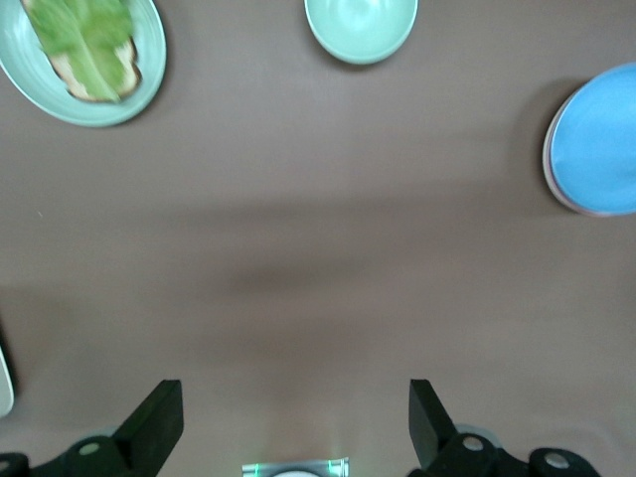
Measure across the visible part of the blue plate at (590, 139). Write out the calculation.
Actual size ≈ 19.0 cm
Edges: (589, 81), (589, 214)
Size in the image = 214 - 81 = 133 px
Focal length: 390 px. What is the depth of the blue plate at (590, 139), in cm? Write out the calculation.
Depth = focal length * actual size / size in the image = 390 * 19.0 / 133 = 55.7 cm
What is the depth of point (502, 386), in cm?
68.3
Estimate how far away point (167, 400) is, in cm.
13.6
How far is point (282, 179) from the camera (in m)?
0.550
